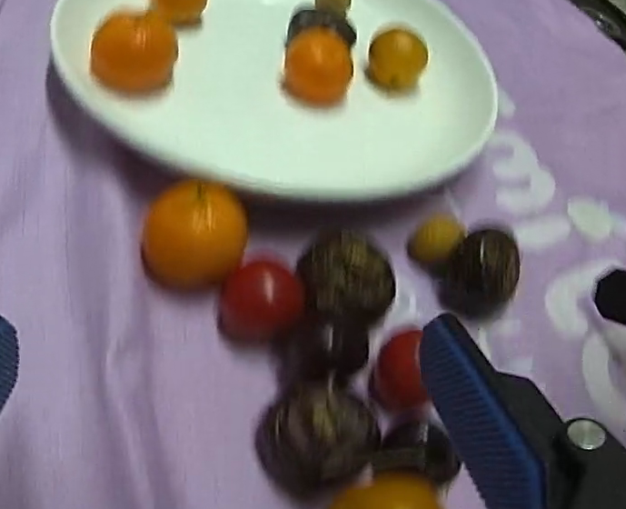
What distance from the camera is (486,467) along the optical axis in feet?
0.292

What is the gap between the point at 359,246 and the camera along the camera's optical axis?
225 mm

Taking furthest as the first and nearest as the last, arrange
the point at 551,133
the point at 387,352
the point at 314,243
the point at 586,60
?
the point at 586,60 > the point at 551,133 > the point at 314,243 > the point at 387,352

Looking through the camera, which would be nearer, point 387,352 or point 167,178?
point 387,352

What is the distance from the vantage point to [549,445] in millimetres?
80

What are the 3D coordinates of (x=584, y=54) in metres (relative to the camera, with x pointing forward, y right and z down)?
(0.430, 0.248, -0.163)

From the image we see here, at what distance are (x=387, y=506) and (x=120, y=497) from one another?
0.084 m

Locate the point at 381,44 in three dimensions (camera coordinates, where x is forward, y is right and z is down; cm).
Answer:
(30.6, 4.2, -12.0)

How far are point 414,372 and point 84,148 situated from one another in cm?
17.8

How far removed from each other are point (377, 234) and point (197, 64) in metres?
0.140

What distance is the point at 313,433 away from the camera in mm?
179

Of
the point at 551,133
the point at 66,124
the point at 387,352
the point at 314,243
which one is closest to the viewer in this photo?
the point at 387,352

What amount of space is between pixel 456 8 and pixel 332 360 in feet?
1.154

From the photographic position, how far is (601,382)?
0.787ft

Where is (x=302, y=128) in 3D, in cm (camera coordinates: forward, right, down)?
(28.5, -0.5, -6.5)

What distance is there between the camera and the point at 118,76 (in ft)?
0.828

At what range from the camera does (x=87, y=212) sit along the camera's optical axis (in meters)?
0.224

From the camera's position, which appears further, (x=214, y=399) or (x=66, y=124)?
(x=66, y=124)

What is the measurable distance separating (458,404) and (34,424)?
0.139 metres

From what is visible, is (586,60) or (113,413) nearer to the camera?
(113,413)

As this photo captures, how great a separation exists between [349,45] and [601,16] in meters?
1.377

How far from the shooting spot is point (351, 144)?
286mm

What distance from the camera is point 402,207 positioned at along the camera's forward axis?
0.276m
